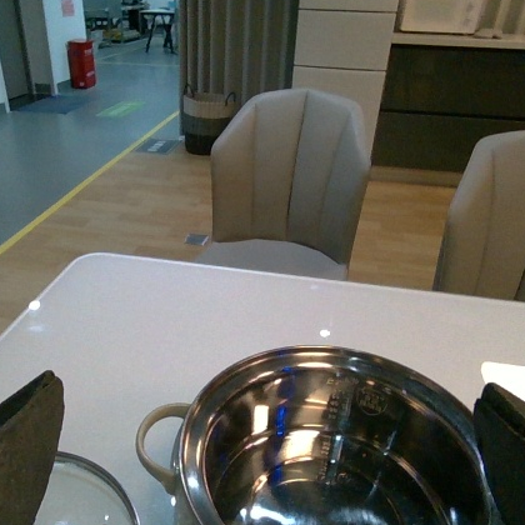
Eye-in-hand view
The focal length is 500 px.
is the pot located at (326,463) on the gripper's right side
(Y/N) Y
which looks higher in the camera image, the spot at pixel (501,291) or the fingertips the spot at pixel (501,291)
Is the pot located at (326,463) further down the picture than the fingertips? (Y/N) Y
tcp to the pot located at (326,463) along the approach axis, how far 23.8 centimetres
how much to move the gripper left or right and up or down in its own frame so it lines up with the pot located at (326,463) right by 8.8 centimetres; down by 29.8 centimetres
